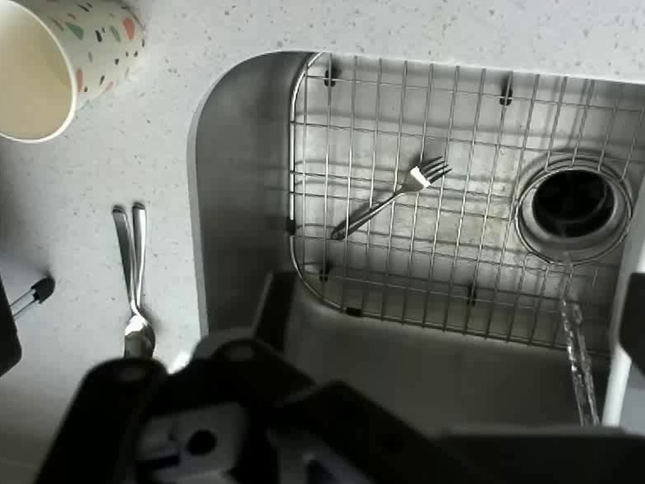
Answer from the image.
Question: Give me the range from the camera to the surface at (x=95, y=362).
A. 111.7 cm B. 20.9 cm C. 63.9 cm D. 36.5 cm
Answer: C. 63.9 cm

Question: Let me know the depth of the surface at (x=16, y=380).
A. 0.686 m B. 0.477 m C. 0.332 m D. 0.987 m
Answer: A. 0.686 m

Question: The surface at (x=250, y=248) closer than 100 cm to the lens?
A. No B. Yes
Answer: B. Yes

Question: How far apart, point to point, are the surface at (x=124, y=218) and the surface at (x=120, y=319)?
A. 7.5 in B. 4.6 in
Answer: B. 4.6 in

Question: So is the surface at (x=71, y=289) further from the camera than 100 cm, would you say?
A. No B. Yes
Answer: A. No

